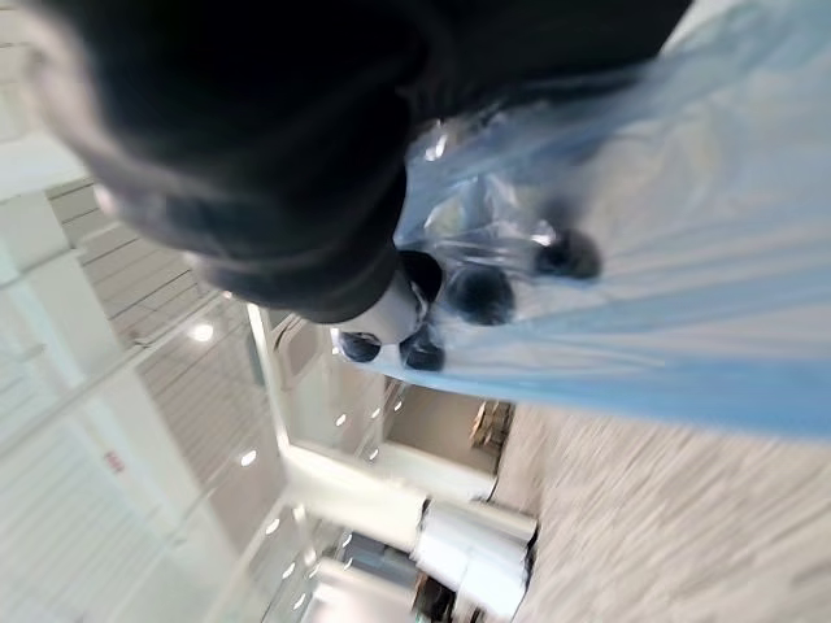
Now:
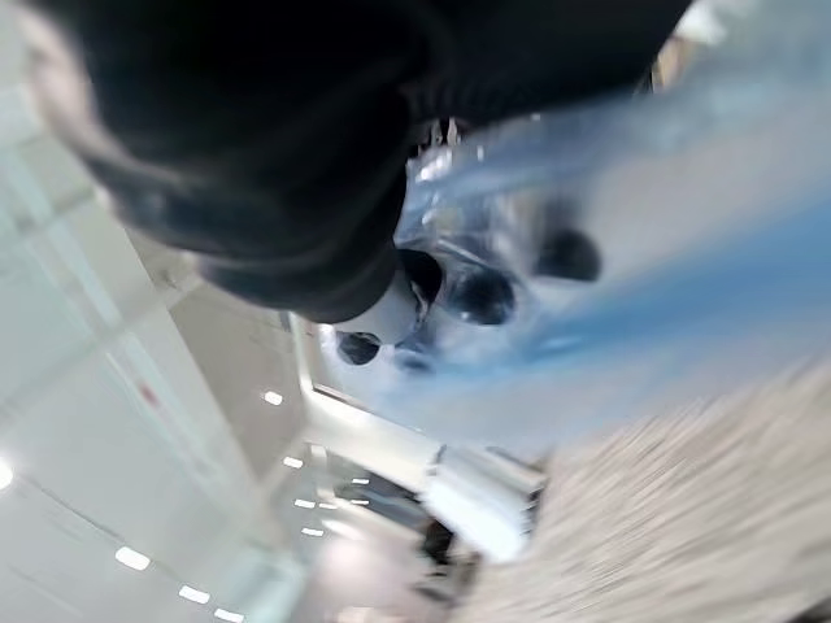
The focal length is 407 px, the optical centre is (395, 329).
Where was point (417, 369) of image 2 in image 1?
moved
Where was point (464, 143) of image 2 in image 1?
hidden
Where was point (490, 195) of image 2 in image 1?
moved
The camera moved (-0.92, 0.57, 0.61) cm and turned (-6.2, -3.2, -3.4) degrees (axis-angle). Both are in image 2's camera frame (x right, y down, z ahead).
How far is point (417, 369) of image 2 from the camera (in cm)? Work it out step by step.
Match in image 1: it moved, so can't triangulate
Estimated depth ≈ 14.2 cm
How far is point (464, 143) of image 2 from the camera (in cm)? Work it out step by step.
Match in image 1: hidden, so can't triangulate
Estimated depth ≈ 12.4 cm
